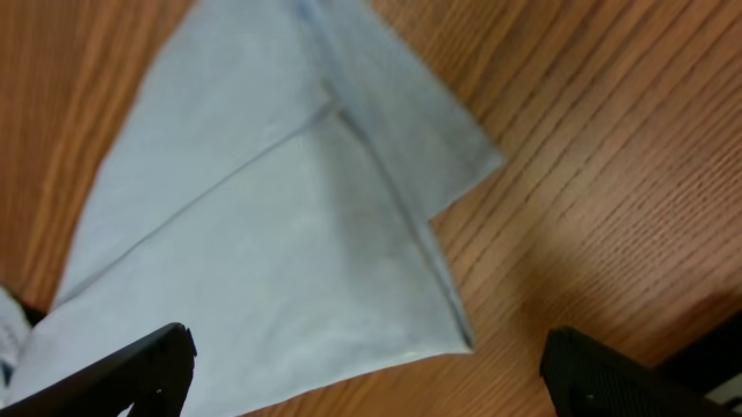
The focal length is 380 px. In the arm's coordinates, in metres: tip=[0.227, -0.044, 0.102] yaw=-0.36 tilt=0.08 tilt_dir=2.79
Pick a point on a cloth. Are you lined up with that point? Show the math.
Cloth: at (297, 146)
Spot straight below the gripper: (385, 185)
Gap right in the picture ≈ -0.045 m
Gap up in the picture ≈ 0.019 m
Picture right, in the arm's axes = (cos(yaw), sin(yaw)) = (cos(-0.36), sin(-0.36)) = (0.936, -0.352)
Picture up, in the arm's axes = (-sin(yaw), cos(yaw)) = (0.352, 0.936)
Move = gap right · picture right + gap up · picture up = -0.045 · (0.936, -0.352) + 0.019 · (0.352, 0.936) = (-0.035, 0.034) m
New position = tip + move = (0.227, -0.044) + (-0.035, 0.034) = (0.192, -0.010) m
Distance to move = √((-0.035)² + 0.034²) = 0.049 m
Lined up (within 0.02 m)? 0.049 ≥ 0.02, so no
